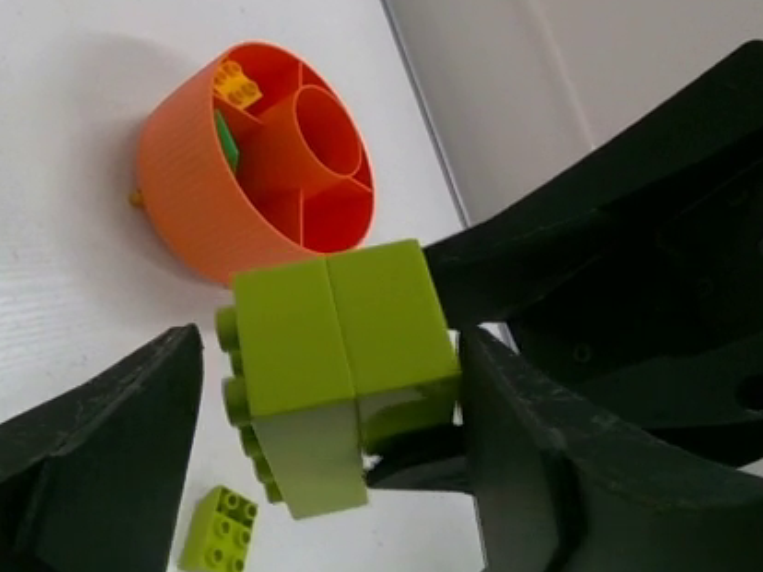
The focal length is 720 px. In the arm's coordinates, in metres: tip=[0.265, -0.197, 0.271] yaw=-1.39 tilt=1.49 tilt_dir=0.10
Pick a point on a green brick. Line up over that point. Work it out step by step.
Green brick: pixel (225, 515)
Where the gripper would land: (323, 341)
Error right in the picture: about 0.181 m, ignoring height (the point only appears left of the landing spot because of the viewpoint)
Error up in the picture: about 0.036 m, ignoring height (the point only appears below the landing spot because of the viewpoint)
Picture right, in the arm's axes = (cos(yaw), sin(yaw)) = (cos(-1.39), sin(-1.39)) = (0.180, -0.984)
Picture up, in the arm's axes = (-sin(yaw), cos(yaw)) = (0.984, 0.180)
Move = error right * picture right + error up * picture up = 0.181 * (0.180, -0.984) + 0.036 * (0.984, 0.180) = (0.068, -0.172) m
New position = tip + move = (0.265, -0.197) + (0.068, -0.172) = (0.333, -0.369) m
Distance to move = sqrt(0.068^2 + (-0.172)^2) = 0.185 m
Lined up before moving (within 0.02 m)? 0.185 >= 0.02, so no
